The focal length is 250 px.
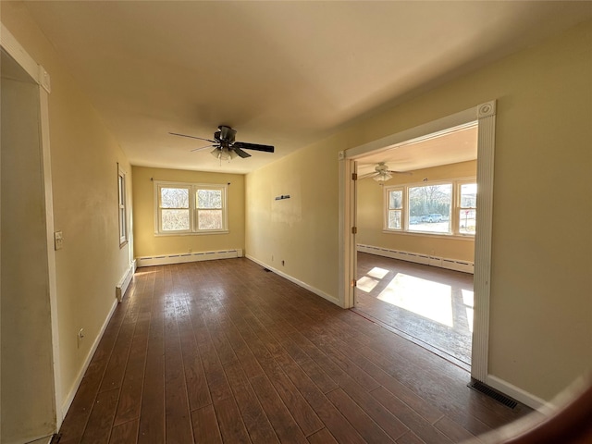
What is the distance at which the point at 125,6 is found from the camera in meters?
1.36

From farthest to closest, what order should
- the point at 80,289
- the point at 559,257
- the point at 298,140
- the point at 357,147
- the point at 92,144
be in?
1. the point at 298,140
2. the point at 357,147
3. the point at 92,144
4. the point at 80,289
5. the point at 559,257

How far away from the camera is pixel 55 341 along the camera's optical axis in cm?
153

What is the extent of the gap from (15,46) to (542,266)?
3.29 metres

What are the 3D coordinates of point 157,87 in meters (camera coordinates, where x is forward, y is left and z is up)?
(2.19, 1.21, 1.17)

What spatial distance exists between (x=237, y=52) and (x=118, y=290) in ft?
11.5

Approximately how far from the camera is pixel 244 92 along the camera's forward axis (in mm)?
2299

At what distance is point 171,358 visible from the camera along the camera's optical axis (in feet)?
7.50

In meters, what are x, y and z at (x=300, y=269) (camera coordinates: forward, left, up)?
(4.43, -0.07, -0.84)

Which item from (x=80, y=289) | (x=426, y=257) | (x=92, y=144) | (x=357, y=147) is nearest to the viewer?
(x=80, y=289)

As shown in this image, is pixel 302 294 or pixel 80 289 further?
pixel 302 294

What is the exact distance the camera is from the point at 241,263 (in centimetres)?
635

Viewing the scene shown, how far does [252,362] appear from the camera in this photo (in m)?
2.23

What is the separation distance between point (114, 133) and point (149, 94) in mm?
1592

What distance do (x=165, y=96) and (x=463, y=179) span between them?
579 centimetres

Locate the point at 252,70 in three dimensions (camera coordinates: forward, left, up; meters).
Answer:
(1.95, 0.33, 1.17)

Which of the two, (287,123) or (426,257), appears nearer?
(287,123)

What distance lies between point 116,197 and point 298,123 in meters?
2.84

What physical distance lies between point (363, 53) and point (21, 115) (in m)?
2.11

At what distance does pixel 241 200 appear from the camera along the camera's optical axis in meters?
7.06

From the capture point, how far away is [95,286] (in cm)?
251

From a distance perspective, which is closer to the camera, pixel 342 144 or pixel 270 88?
pixel 270 88

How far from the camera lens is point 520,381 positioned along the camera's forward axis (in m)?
1.76
